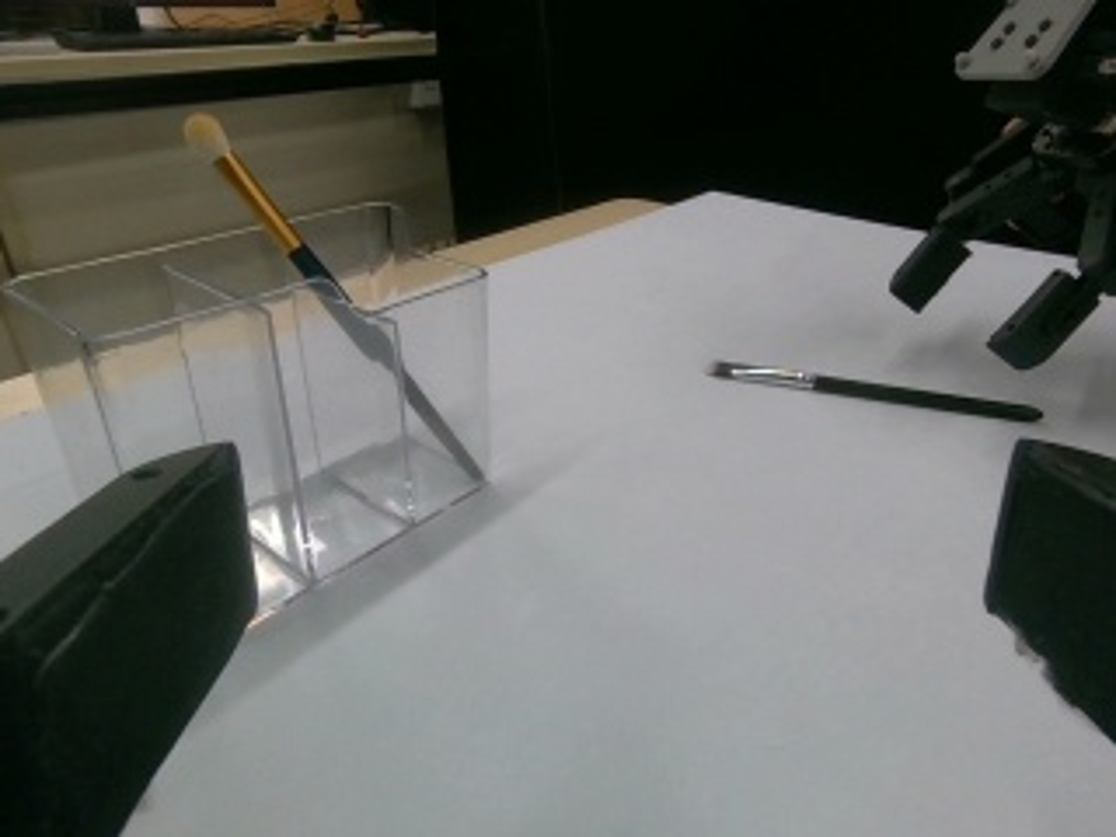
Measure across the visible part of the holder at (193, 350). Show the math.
True size ≈ 12.9 cm
Opposite edges: (66, 463), (486, 374)
Size in pixels = √((486 − 66)² + (463 − 374)²) = 429 px
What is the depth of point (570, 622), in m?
0.233
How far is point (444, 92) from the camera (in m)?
1.397
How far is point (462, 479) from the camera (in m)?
0.283
